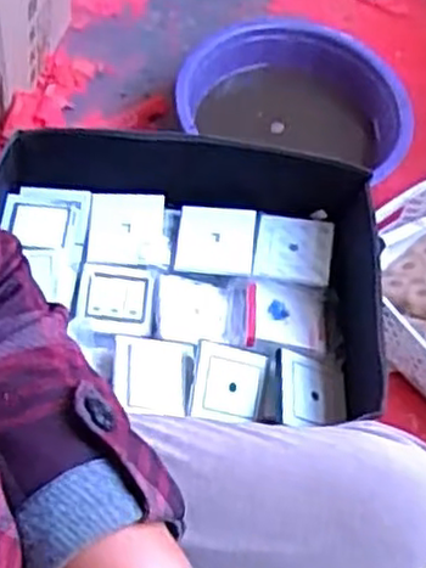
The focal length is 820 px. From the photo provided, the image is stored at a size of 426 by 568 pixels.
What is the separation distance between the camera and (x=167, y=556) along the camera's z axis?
1.035ft

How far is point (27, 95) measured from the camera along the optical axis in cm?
110.3

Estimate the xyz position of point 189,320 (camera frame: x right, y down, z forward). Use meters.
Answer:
(-0.028, 0.041, 0.914)

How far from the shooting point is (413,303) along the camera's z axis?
979 mm

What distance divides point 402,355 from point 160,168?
348mm

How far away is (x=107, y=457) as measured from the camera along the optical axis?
0.325m

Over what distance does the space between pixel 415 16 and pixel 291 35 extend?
298 mm

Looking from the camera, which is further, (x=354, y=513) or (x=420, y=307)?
(x=420, y=307)

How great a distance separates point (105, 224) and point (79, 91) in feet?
1.067

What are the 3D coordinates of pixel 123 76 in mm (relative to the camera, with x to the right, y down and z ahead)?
(-137, -311, 1239)

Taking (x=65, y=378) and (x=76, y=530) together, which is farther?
(x=65, y=378)

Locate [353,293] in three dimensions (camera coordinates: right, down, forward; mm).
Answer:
(152, 12, 941)

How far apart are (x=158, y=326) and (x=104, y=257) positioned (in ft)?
0.383

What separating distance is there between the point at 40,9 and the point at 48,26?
0.047 meters

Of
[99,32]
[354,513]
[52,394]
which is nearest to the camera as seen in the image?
[52,394]

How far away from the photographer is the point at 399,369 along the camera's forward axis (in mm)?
971

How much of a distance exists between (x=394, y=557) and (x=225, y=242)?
586 millimetres

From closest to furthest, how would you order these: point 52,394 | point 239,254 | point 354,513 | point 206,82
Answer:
point 52,394 < point 354,513 < point 239,254 < point 206,82

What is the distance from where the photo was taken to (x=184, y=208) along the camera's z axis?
98.1cm

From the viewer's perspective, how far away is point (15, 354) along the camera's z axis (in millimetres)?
351

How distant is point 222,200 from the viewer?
972mm

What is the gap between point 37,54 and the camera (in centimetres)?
115.8

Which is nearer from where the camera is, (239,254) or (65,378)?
(65,378)
